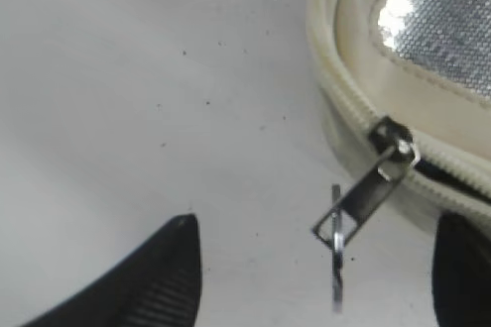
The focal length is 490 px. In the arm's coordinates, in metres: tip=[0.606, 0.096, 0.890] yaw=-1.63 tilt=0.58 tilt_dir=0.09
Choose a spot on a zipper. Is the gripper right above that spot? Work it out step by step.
Zipper: pixel (395, 141)
Where the gripper would land: (334, 235)
Gap right in the image: about 0.019 m
Gap up in the image: about 0.023 m
Image right, in the arm's axes = (cos(yaw), sin(yaw)) = (cos(-1.63), sin(-1.63)) = (-0.059, -0.998)
Image up, in the arm's axes = (-sin(yaw), cos(yaw)) = (0.998, -0.059)
Move = gap right * image right + gap up * image up = 0.019 * (-0.059, -0.998) + 0.023 * (0.998, -0.059) = (0.022, -0.020) m
Goal = tip + move = (0.606, 0.096) + (0.022, -0.020) = (0.628, 0.076) m
Distance to move = sqrt(0.022^2 + (-0.020)^2) = 0.030 m
Lined up (within 0.02 m)? 0.030 >= 0.02, so no
